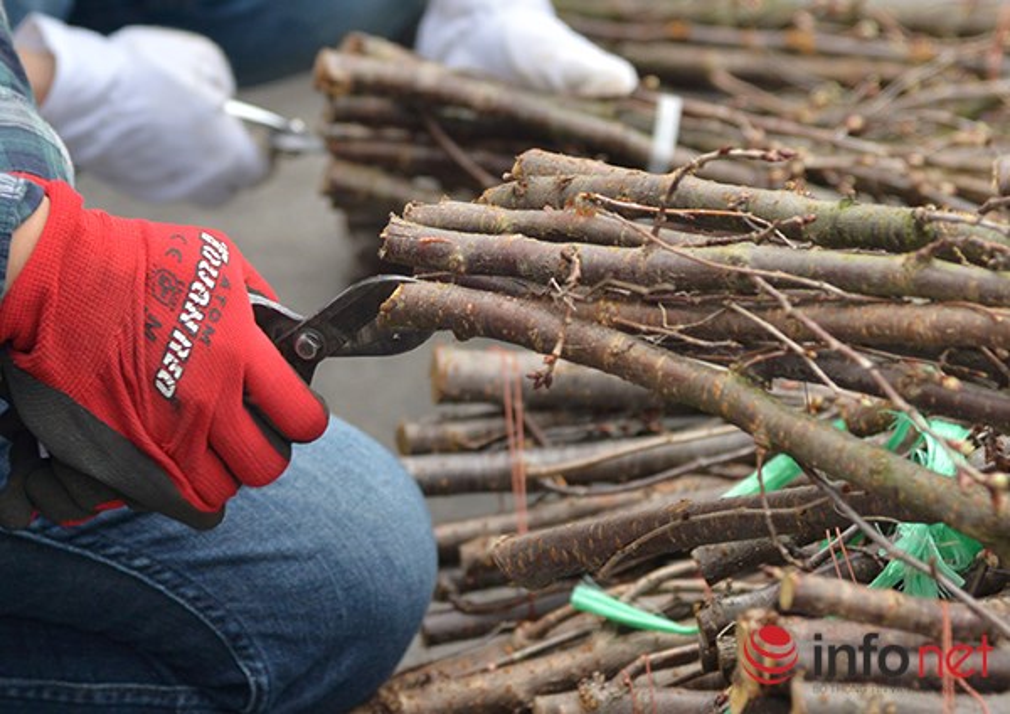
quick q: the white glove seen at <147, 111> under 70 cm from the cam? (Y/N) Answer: N
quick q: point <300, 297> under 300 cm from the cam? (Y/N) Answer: Y
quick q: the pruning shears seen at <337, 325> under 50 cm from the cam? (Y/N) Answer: N
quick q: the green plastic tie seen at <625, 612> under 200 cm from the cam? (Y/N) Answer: Y
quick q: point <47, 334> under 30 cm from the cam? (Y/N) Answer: N
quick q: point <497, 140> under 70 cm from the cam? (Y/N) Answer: N
